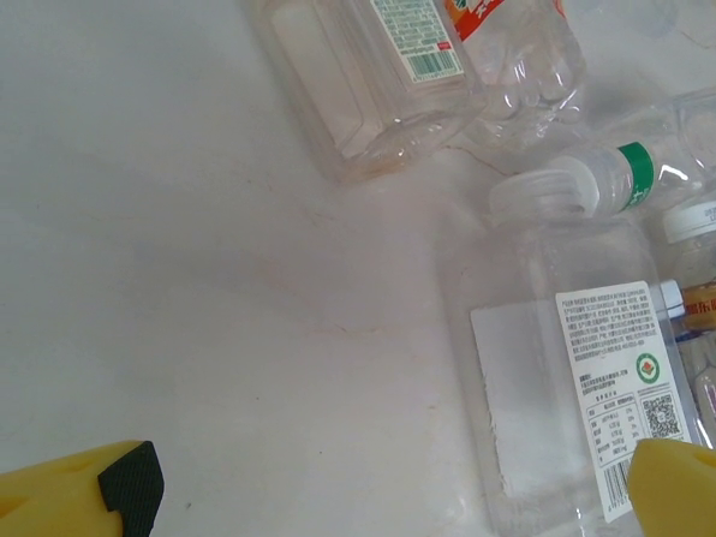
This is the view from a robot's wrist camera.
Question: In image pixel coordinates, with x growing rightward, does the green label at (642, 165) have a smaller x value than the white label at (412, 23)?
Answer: No

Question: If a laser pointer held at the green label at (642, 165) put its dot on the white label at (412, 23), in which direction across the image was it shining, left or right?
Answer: Left

